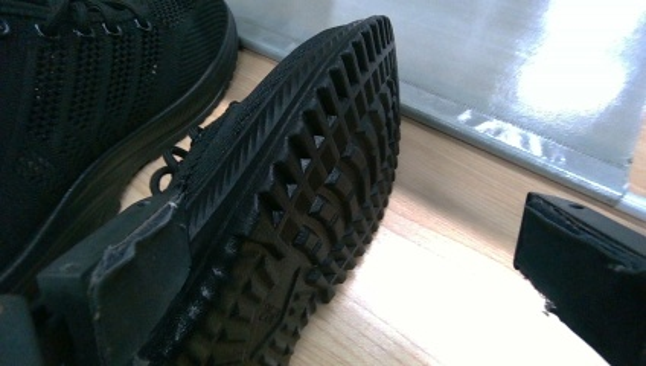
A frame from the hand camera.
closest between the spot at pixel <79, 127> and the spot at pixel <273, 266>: The spot at pixel <273, 266>.
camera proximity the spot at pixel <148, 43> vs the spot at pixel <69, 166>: The spot at pixel <69, 166>.
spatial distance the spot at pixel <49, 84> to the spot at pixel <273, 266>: 14.7 cm.
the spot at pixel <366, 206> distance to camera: 16.0 cm.
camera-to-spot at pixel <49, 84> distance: 15.9 cm.
